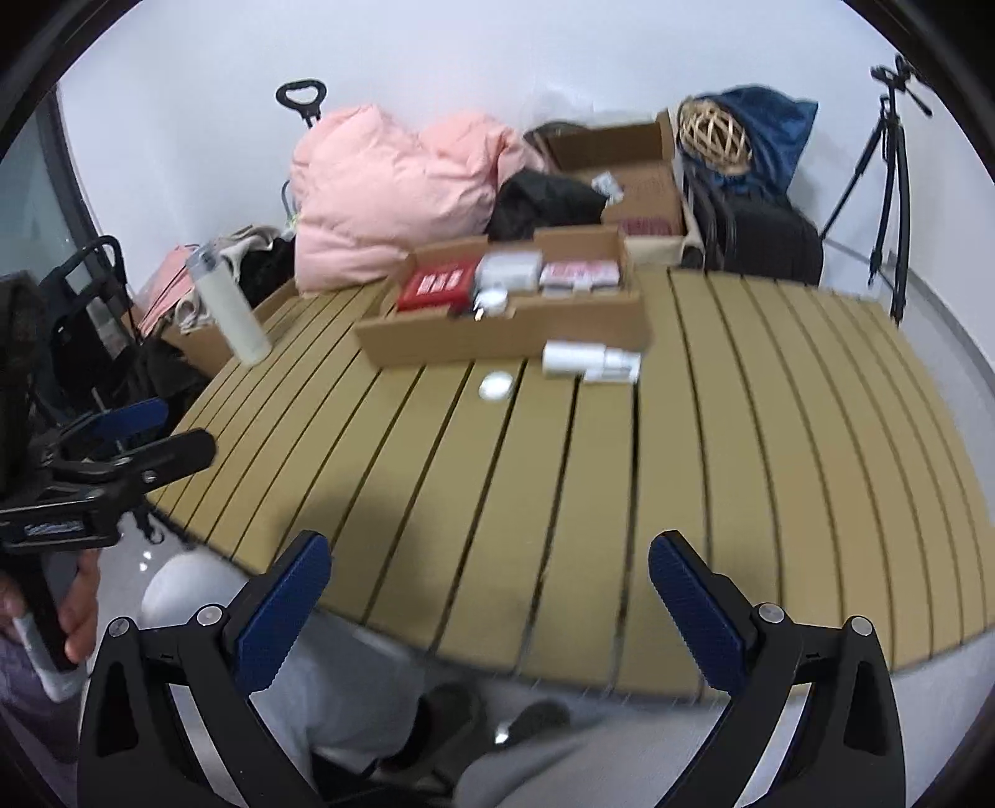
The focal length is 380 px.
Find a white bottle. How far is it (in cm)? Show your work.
Position in the image: (587, 361)
Edge pixels: (590, 382), (592, 344)
Size in the image = √((592 − 590)² + (382 − 344)²) = 38 px
Actual size ≈ 3.6 cm
Distance = focal length × actual size ÷ size in the image = 380 × 3.6 ÷ 38 = 36.0 cm
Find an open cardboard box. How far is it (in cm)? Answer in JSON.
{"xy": [504, 333], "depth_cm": 37.1}
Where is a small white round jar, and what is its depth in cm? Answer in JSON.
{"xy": [495, 387], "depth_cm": 36.9}
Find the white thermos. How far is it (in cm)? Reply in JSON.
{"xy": [231, 311], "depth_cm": 47.4}
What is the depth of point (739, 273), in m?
0.448
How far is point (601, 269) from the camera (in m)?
0.461
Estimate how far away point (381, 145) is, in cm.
55.0
